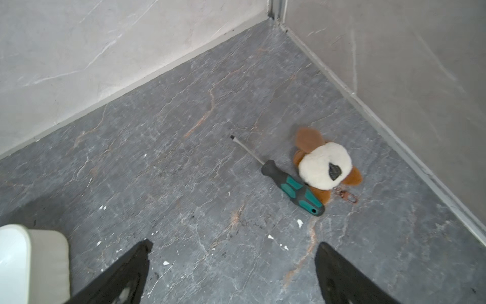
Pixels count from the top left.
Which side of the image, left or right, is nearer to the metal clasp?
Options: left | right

right

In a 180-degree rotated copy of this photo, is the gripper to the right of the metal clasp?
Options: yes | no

yes

